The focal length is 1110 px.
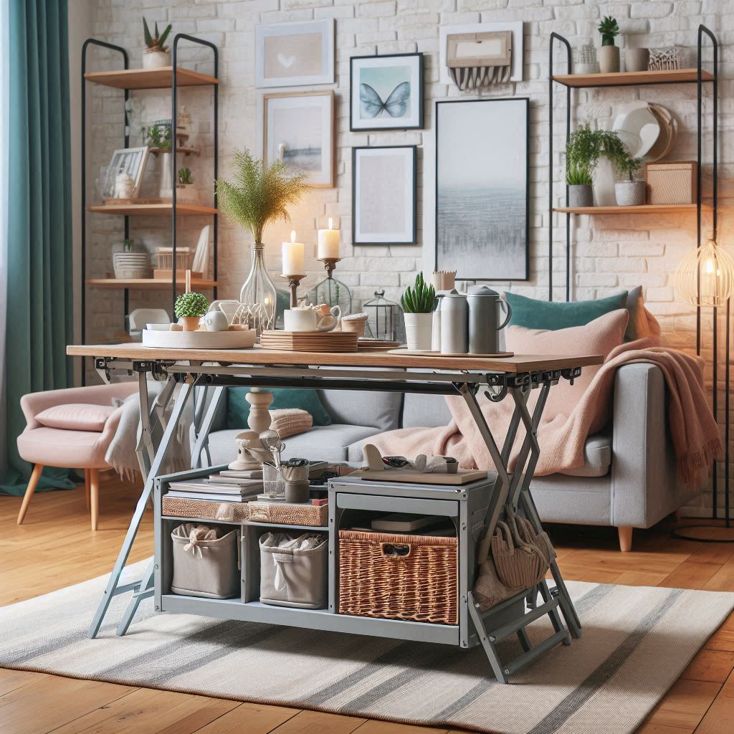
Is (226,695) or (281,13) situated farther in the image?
(281,13)

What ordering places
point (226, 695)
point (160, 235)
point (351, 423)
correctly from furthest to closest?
point (160, 235)
point (351, 423)
point (226, 695)

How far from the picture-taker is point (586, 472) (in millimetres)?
3805

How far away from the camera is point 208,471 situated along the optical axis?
297 centimetres

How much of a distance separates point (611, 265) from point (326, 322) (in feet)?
7.85

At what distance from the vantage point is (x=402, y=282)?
5078 mm

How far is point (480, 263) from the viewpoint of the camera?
4891mm

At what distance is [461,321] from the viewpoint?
8.07 feet

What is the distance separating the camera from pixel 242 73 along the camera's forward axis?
530 cm

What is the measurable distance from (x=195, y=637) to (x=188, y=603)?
11 cm

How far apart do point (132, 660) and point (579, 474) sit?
179 centimetres

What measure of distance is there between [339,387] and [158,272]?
2611mm

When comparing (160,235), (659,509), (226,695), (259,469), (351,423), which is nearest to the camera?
(226,695)

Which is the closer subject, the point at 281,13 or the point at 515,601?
the point at 515,601

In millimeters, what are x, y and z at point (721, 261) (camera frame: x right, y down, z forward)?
(1394, -416, 4383)

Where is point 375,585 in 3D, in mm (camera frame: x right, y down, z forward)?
(21, 502, 2555)

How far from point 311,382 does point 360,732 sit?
1.00 metres

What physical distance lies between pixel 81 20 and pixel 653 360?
3.37 meters

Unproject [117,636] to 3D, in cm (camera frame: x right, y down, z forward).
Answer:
(-63, 68, 281)

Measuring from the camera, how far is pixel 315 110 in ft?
16.9

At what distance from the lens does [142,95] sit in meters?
5.51

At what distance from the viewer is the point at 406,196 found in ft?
16.5

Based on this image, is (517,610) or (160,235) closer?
(517,610)
